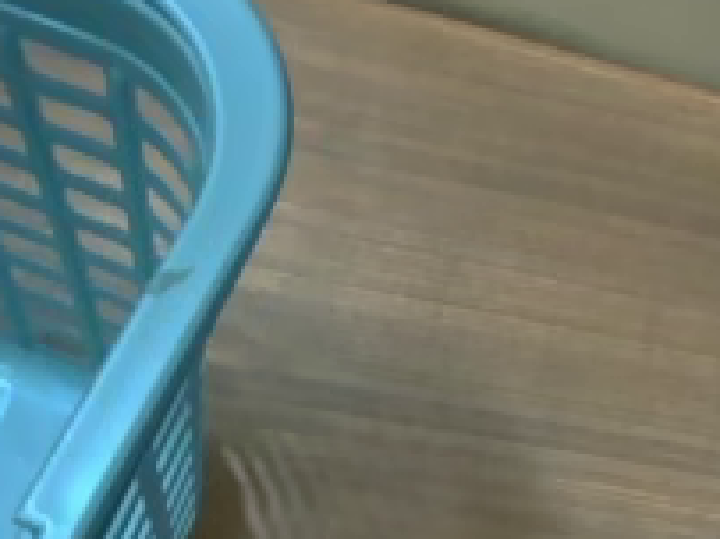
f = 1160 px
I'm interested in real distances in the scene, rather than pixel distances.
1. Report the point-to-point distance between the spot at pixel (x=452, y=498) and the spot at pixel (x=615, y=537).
3.1 inches.
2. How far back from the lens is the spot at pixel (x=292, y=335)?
22.7 inches.
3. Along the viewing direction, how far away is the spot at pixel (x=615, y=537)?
20.7 inches.
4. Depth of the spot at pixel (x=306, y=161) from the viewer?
24.7 inches.
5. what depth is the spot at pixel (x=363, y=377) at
22.3 inches.
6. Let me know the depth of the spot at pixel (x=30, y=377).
21.1 inches.
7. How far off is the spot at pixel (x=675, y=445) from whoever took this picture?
21.6 inches.
